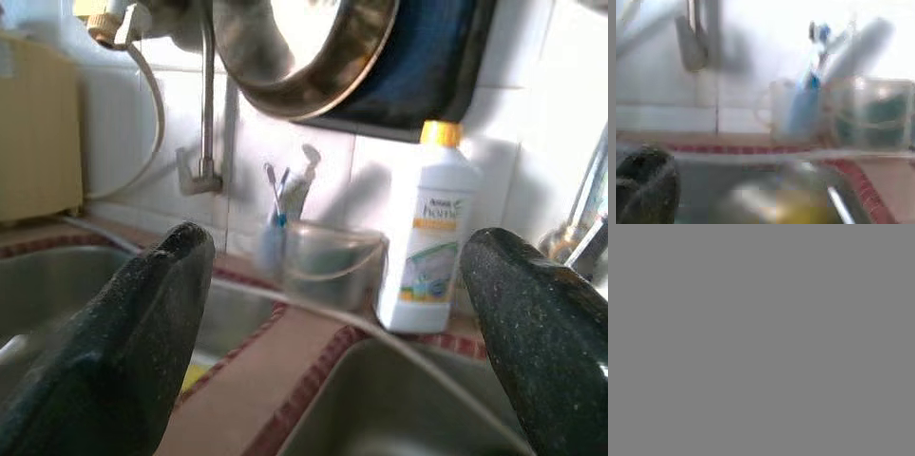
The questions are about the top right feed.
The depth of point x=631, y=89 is 610 mm.
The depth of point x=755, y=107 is 623 mm.
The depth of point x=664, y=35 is 594 mm.
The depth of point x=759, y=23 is 597 mm.
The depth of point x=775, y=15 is 595 mm.
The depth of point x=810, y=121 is 565 mm.
